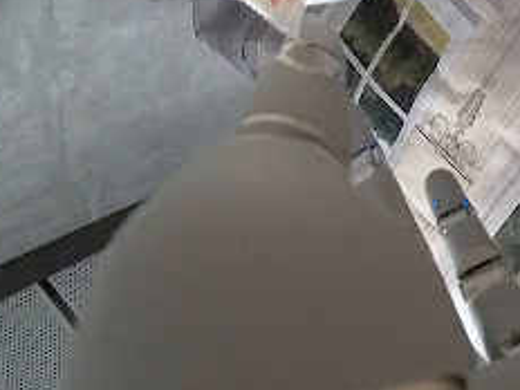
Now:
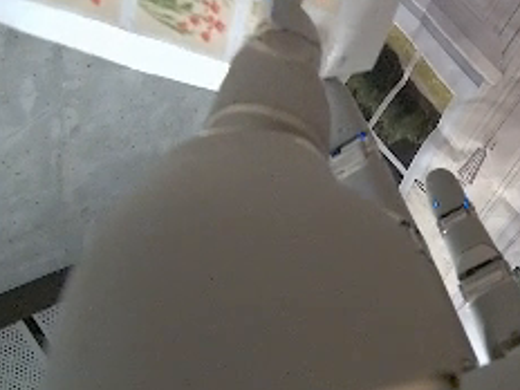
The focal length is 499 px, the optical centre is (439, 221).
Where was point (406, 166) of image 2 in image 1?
[406, 112]
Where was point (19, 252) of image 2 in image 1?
[28, 216]
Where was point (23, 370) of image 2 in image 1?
[44, 332]
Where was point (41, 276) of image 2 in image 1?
[52, 241]
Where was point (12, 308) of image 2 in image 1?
[27, 271]
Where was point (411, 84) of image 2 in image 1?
[407, 27]
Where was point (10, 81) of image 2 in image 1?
[5, 43]
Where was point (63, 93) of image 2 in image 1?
[59, 53]
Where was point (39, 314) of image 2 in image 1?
[54, 277]
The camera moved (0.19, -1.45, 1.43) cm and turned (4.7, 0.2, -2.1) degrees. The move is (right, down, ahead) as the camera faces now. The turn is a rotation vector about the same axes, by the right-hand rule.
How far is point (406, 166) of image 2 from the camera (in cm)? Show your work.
In image 1: (406, 112)
Lens distortion: small, but non-square pixels can throw off triangulation
Estimated depth: about 65.8 cm
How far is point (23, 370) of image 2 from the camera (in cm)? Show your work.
In image 1: (44, 332)
Lens distortion: small, but non-square pixels can throw off triangulation
Estimated depth: about 107.1 cm
